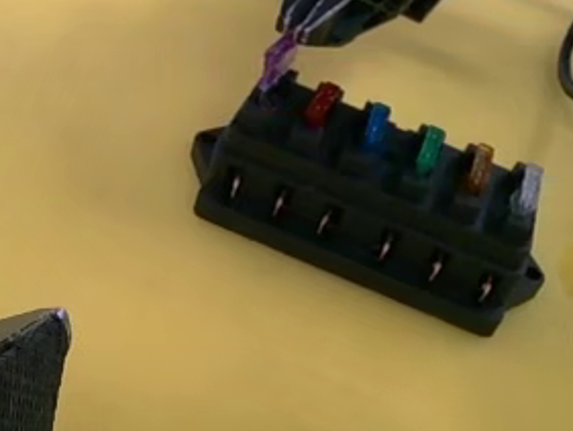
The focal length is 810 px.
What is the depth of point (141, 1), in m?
0.322
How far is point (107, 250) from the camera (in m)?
0.231
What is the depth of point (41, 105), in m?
0.269
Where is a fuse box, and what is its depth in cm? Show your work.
Location: (370, 197)
Endpoints: (341, 276), (401, 129)
Size in the image = sqrt((401 - 341)^2 + (276 - 129)^2) = 159 px
True size ≈ 4.8 cm
Distance = focal length * true size / size in the image = 810 * 4.8 / 159 = 24.5 cm
